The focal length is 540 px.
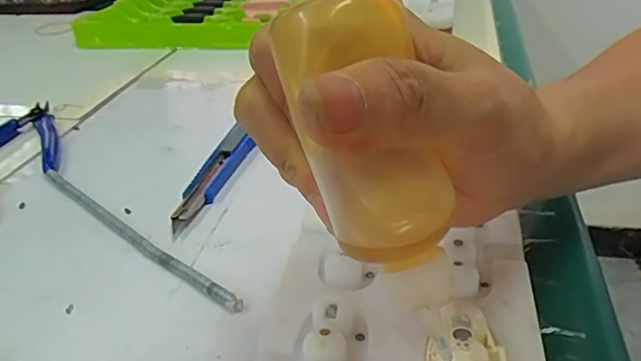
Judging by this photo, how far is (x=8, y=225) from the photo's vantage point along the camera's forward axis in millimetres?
307

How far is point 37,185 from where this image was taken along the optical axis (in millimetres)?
336

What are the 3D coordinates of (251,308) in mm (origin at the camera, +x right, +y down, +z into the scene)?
(-30, 56, 238)

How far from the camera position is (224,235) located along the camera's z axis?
0.28 metres

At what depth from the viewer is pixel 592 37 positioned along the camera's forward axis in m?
1.51

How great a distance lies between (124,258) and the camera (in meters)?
0.28

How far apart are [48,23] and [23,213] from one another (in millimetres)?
439

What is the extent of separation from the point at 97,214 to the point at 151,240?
41mm

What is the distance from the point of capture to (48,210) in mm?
316

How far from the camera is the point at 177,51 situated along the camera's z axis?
21.70 inches

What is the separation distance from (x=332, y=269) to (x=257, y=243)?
0.220 ft

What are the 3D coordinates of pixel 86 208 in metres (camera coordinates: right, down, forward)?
(-0.133, 0.016, 0.310)

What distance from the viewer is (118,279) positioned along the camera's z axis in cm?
26.2

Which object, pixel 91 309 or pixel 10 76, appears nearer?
pixel 91 309

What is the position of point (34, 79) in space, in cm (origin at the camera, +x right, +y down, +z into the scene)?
(-31.5, -11.1, 59.8)

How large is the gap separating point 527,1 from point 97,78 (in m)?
1.13

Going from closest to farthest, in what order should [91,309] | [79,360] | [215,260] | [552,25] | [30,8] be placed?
[79,360], [91,309], [215,260], [30,8], [552,25]

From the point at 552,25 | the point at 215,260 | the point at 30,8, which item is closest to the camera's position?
the point at 215,260

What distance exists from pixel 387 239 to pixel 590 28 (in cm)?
164.3

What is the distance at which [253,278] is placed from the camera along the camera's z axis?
0.831ft

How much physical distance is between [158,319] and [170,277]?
0.03 m

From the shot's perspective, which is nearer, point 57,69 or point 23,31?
point 57,69

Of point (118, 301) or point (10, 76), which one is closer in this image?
point (118, 301)
